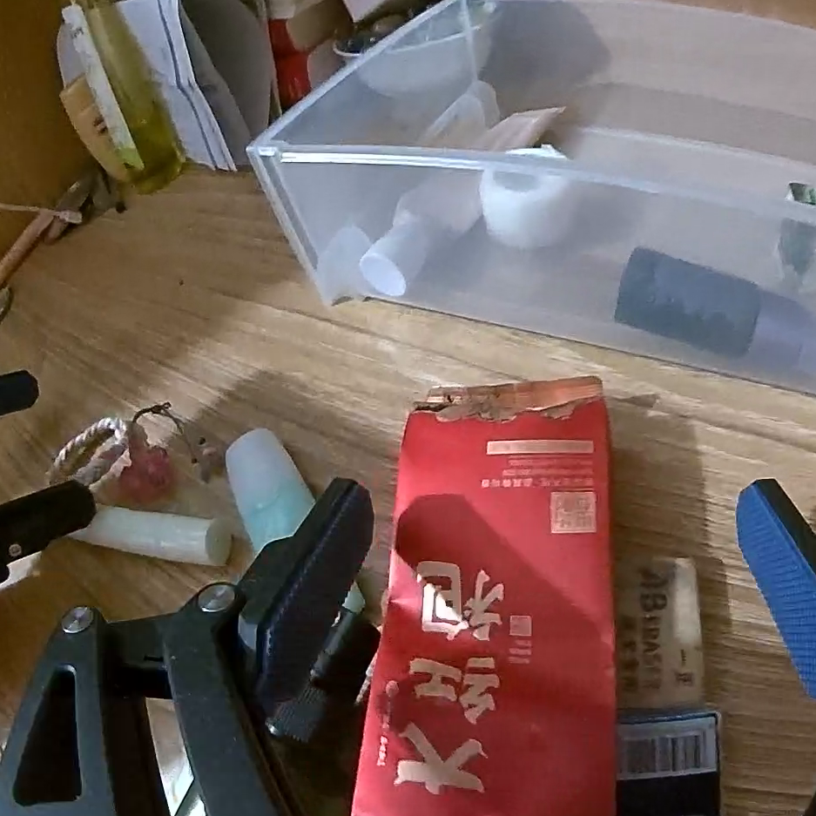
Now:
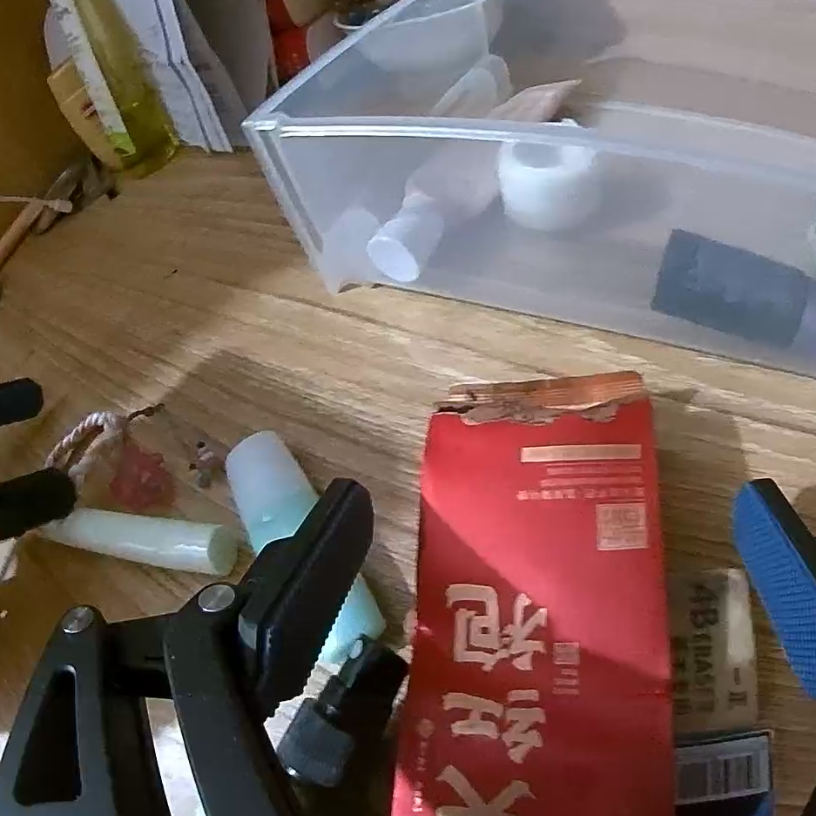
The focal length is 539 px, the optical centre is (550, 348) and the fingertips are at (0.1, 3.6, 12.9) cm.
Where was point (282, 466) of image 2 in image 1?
[277, 461]
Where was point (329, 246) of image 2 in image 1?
[324, 262]
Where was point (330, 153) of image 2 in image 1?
[327, 178]
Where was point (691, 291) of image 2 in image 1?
[650, 304]
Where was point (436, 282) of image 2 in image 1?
[422, 296]
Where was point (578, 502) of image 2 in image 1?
[535, 490]
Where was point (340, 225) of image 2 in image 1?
[335, 243]
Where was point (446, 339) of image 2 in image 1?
[429, 348]
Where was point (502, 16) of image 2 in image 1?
[491, 45]
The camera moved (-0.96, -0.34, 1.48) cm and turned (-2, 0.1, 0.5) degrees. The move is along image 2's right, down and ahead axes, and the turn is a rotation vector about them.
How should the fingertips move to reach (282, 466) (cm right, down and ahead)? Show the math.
In image 1: (277, 461)
Lens distortion: large, but it mostly cancels out here
Corrected for the turn = (277, 461) rotated by (2, -0.1, -0.5) degrees = (279, 444)
Parallax in y = 444 - 466 = -22 px
Pixels from centre = 444 - 348 = 96 px
Depth = (focal length * move down - pixels from centre * move ahead) / parallax = (539 * (-0.34) - 96 * 1.48) / (-22) = (-183.26 - 142.08) / (-22) = -325.34 / (-22) = 14.8 cm
Right of the camera ~ -8.2 cm
Down from the camera ~ 3.6 cm
From the fingertips = (right, down, depth) - fingertips = (-8.2, 3.6, 14.8) - (0.1, 3.6, 12.9) = (-8.3, 0.0, 1.9) cm
Between the fingers? no
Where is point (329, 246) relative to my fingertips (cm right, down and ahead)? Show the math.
In image 1: (324, 262)
Lens distortion: too large to triangulate
Estimated depth ~ 17.9 cm
Right of the camera ~ -7.9 cm
Down from the camera ~ -3.6 cm
From the fingertips = (right, down, depth) - fingertips = (-7.9, -3.6, 17.9) - (0.1, 3.6, 12.9) = (-8.0, -7.2, 5.0) cm
Between the fingers? no
